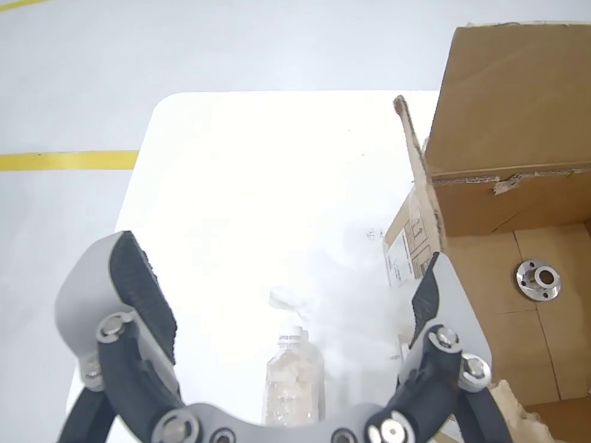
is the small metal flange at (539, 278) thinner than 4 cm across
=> No.
